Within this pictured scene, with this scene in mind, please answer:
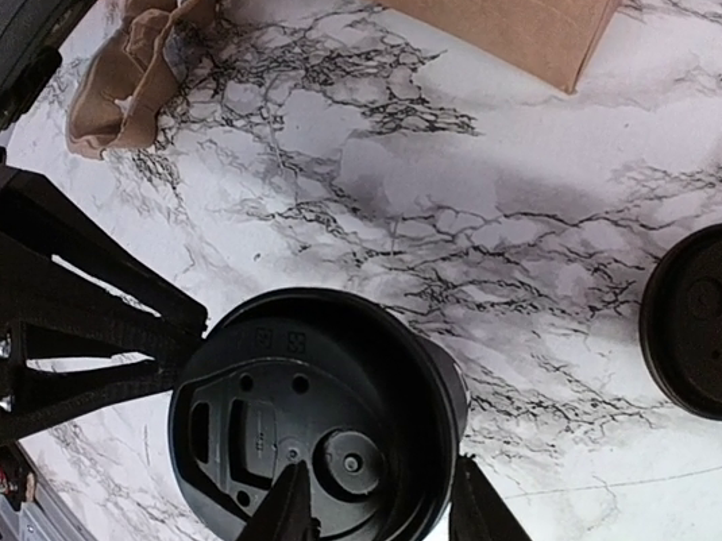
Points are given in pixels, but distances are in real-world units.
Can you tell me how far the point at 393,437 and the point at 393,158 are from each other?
17.6 centimetres

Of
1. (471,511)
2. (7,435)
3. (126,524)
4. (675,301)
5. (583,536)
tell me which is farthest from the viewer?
(126,524)

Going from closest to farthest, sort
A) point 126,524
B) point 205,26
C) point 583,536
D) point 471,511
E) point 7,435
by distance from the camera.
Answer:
1. point 471,511
2. point 7,435
3. point 583,536
4. point 126,524
5. point 205,26

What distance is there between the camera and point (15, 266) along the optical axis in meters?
0.093

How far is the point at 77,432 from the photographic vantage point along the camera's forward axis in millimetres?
323

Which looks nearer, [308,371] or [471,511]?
[471,511]

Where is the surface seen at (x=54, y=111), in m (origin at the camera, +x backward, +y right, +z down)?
(-0.414, -0.338, -0.169)

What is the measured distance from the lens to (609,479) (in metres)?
0.182

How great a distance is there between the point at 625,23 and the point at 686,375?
0.619 feet

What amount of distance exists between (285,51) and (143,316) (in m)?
0.232

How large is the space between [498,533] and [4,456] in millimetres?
508

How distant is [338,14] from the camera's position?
279mm

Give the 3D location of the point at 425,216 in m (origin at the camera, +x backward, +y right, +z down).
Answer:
(-0.236, 0.033, -0.028)

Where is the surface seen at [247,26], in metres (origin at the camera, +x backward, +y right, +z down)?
(-0.310, -0.087, -0.182)

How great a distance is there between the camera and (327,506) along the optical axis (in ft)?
0.353

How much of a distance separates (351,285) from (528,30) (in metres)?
0.156

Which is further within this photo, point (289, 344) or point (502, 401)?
point (502, 401)

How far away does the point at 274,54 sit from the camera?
29.4 centimetres

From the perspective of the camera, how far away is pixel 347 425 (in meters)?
0.108

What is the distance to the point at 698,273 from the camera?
159 millimetres

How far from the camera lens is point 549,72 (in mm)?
207

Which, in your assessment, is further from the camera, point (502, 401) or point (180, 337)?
point (502, 401)

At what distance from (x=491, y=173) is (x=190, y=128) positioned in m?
0.217
